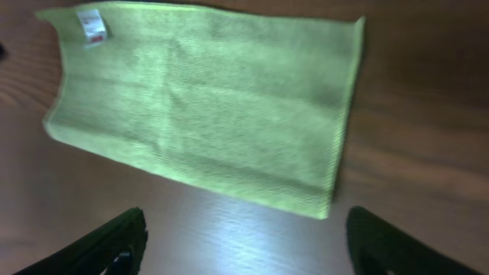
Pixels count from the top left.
> Could you estimate how far the small white tag is from the gripper's fingertips in each direction? Please give signed x, y, z in meters, where the axes are x right, y up, z backward.
(-0.169, 0.166, -0.180)
